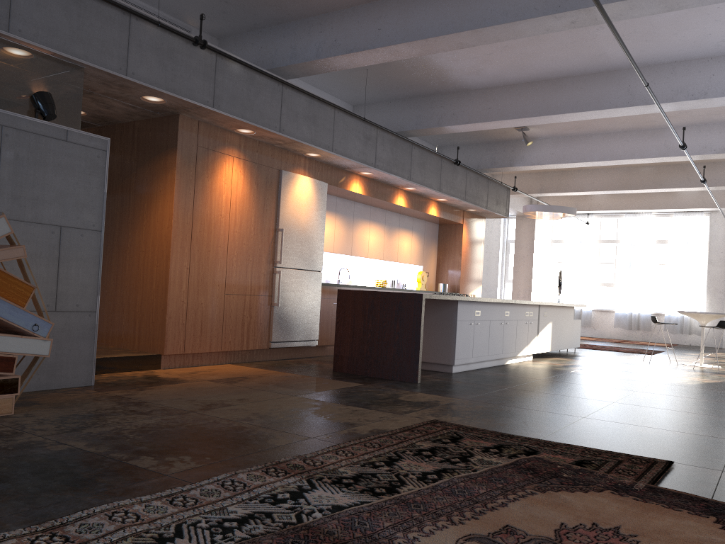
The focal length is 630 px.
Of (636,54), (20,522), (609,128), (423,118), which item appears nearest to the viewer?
(20,522)

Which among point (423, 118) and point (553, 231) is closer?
point (423, 118)

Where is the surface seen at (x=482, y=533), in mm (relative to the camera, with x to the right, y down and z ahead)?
(358, 948, 2397)

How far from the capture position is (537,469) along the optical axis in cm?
340

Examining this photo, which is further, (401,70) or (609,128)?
(609,128)

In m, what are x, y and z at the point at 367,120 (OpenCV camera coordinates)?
(-0.29, -2.25, 8.57)

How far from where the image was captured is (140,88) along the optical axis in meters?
5.86

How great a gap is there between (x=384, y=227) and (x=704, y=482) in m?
8.19

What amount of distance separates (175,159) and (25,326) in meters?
2.95

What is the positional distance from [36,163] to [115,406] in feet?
6.67

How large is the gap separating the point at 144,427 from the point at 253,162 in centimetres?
436

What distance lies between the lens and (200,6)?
6.87 meters

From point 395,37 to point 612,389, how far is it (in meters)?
4.51

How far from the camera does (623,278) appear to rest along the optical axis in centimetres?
1873

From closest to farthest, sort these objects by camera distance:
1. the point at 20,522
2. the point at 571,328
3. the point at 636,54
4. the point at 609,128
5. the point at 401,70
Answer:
the point at 20,522
the point at 636,54
the point at 401,70
the point at 609,128
the point at 571,328

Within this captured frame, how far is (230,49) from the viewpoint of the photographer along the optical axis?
7646 mm

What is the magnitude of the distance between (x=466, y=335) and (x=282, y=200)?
2915 millimetres

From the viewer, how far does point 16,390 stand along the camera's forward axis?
13.6 ft

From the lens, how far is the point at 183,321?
6.80 metres

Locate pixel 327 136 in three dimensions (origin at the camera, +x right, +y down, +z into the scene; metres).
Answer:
(-0.79, -1.91, 8.00)

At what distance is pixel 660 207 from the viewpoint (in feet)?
51.7

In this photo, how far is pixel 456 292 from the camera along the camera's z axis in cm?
1261
